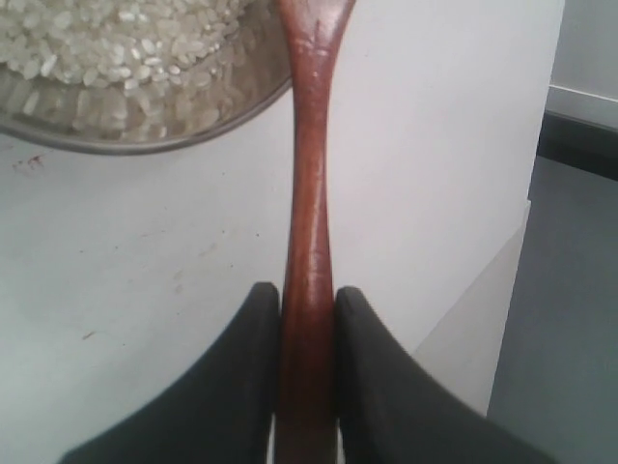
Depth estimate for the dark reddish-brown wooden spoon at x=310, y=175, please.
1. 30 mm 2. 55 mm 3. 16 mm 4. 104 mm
4. 104 mm

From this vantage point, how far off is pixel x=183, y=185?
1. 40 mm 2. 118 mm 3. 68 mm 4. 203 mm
4. 203 mm

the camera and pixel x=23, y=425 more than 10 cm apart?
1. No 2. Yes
2. Yes

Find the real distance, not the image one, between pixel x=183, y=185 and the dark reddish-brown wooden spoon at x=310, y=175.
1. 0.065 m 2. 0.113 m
2. 0.113 m

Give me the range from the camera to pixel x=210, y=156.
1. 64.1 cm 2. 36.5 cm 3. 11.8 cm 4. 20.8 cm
4. 20.8 cm

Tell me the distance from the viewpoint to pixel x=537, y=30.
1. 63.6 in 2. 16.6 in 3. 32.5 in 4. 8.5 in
2. 16.6 in

